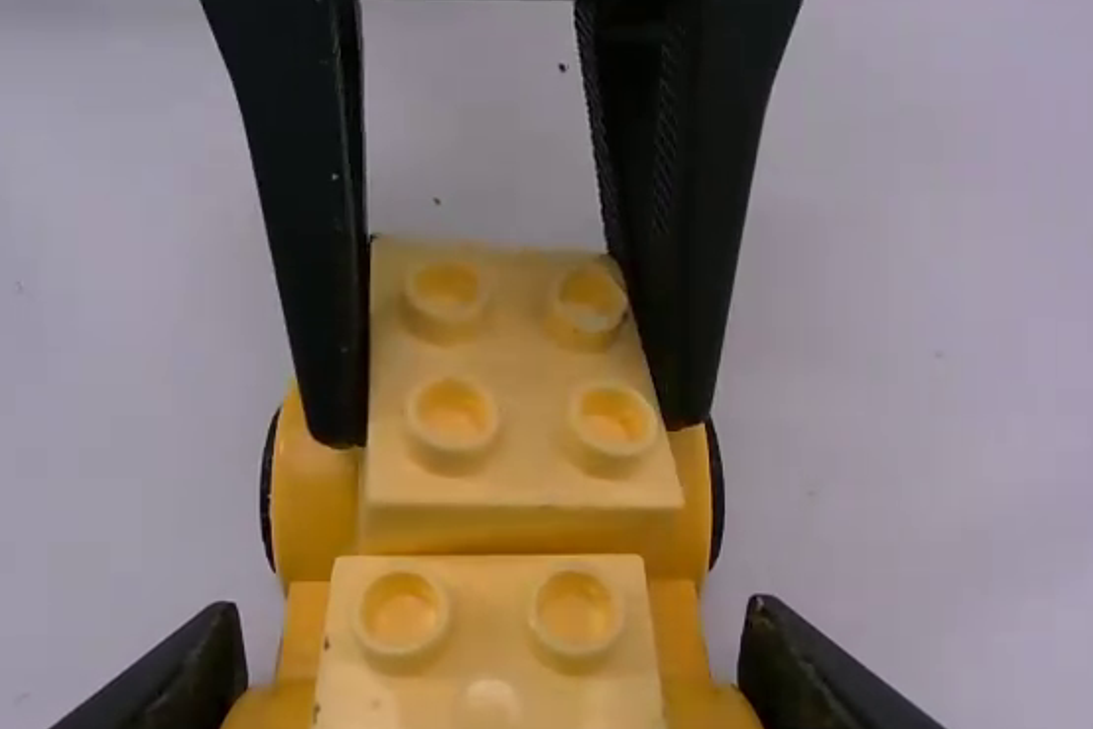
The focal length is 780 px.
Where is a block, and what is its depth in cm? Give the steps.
Location: (491, 692)
Endpoints: (316, 690), (660, 690)
Size in pixels = 660 − 316 = 344 px
Physical size ≈ 3.1 cm
Depth = focal length × physical size ÷ size in pixels = 780 × 3.1 ÷ 344 = 7.0 cm
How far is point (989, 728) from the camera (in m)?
0.103
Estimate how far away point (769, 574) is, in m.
0.119
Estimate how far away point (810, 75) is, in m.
0.219
